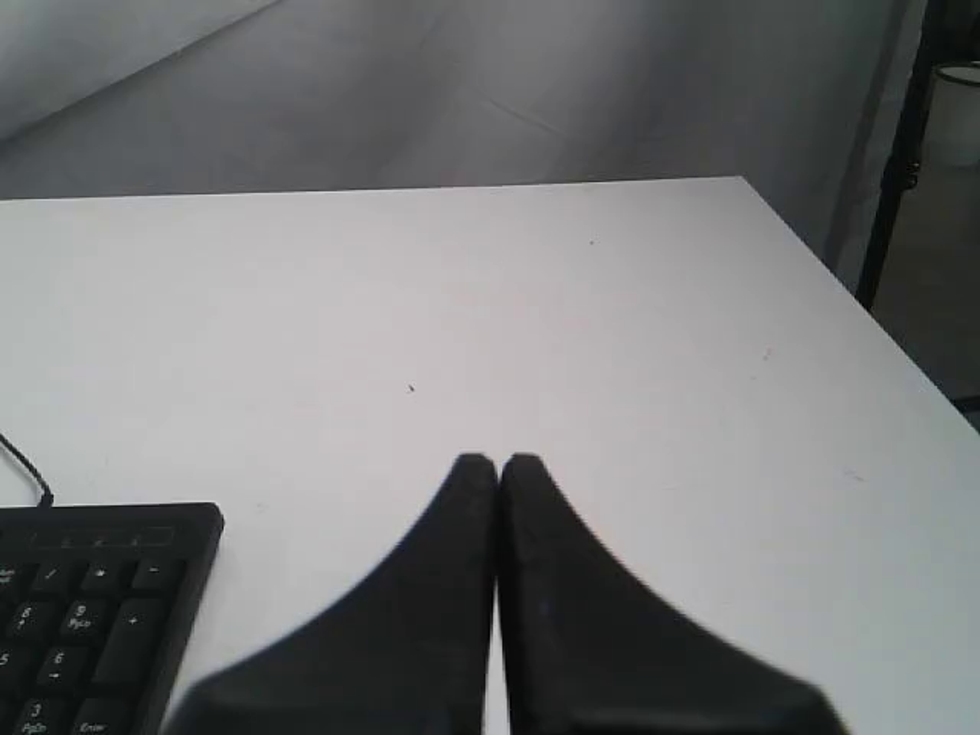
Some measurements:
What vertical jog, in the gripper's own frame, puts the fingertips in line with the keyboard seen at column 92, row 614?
down by 11.0 centimetres

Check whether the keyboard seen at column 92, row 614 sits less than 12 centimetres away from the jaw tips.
no

